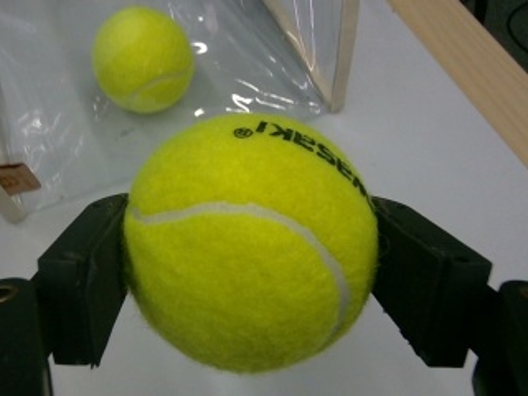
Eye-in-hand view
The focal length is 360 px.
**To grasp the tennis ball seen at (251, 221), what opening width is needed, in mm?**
57 mm

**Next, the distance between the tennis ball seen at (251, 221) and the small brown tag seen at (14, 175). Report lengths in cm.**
16.5 cm

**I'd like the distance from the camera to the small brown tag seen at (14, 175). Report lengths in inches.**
7.4 in

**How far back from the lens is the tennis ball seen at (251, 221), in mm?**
70 mm

